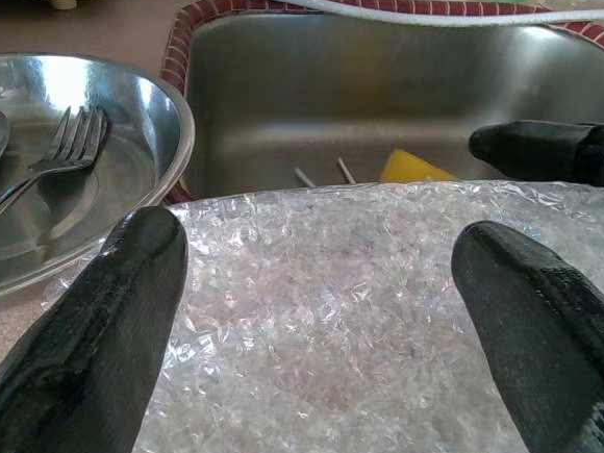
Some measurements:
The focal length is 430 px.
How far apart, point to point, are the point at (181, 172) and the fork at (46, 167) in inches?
2.9 in
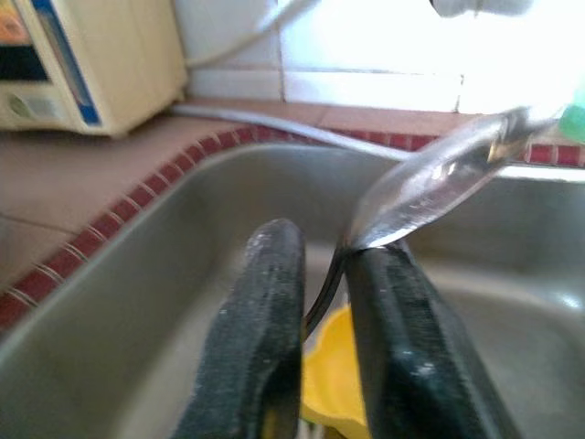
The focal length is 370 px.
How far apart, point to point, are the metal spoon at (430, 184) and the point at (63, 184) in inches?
12.1 in
